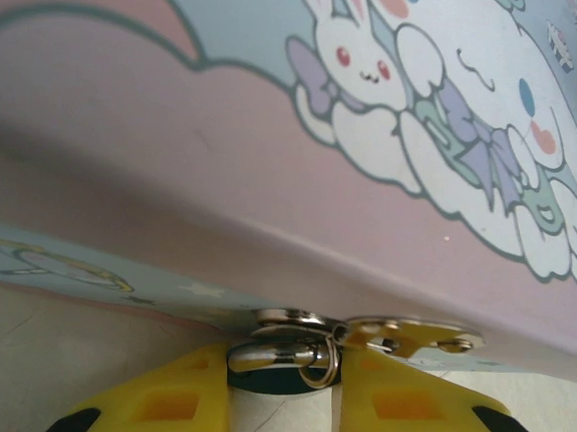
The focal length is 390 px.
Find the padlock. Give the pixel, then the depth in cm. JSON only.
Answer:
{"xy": [282, 381], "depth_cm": 8.3}

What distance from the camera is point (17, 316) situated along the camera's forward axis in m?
0.077

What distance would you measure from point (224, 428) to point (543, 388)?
202 millimetres

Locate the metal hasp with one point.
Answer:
(296,322)

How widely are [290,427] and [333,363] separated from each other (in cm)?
4.4

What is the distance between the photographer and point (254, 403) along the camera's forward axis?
10.2cm

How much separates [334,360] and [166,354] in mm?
43

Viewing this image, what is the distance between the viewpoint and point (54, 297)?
0.269ft

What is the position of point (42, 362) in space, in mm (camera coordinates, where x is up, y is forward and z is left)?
(-30, 77, 50)

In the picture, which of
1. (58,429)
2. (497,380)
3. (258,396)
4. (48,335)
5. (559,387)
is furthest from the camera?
(559,387)

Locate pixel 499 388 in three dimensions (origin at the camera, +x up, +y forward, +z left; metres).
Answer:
(-0.078, 0.173, -0.095)

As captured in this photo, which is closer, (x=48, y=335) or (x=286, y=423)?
(x=48, y=335)

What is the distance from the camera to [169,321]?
0.311 ft

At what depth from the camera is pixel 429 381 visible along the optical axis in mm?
72

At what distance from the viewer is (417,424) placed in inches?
2.32

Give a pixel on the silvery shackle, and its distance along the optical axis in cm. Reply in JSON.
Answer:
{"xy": [268, 356], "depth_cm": 7.4}

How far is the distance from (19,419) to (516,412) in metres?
0.194

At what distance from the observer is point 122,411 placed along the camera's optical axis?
61mm

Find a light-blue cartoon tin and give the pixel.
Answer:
(268, 131)

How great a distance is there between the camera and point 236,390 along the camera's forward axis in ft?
0.256

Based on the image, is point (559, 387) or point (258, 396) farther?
point (559, 387)
